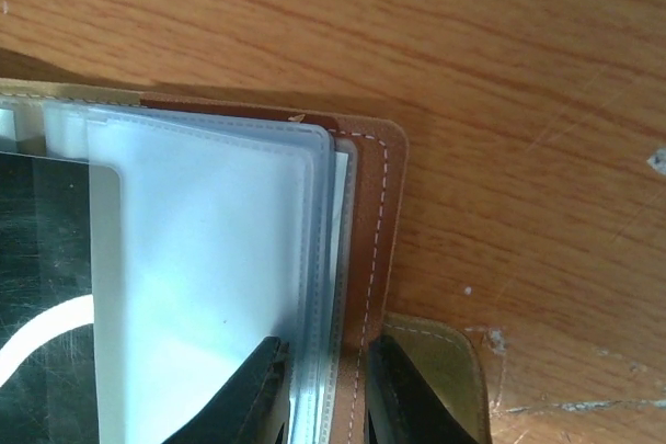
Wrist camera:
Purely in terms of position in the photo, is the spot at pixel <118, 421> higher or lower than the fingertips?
Lower.

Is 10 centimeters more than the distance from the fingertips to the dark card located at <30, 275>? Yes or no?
Yes.

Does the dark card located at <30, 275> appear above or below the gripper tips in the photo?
Above.

